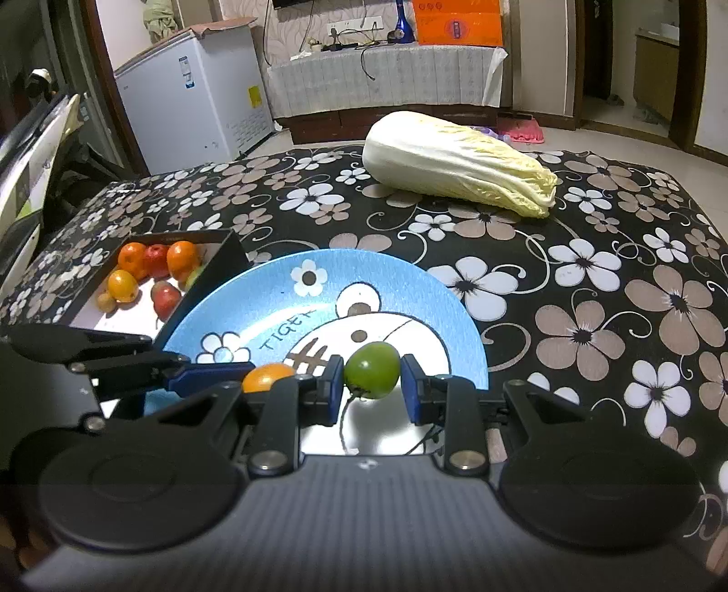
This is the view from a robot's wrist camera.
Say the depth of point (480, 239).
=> about 291 mm
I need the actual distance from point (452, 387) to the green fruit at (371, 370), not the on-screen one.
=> about 50 mm
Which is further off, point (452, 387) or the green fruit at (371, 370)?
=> the green fruit at (371, 370)
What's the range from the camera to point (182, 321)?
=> about 214 mm
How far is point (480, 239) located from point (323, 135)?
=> about 1739 mm
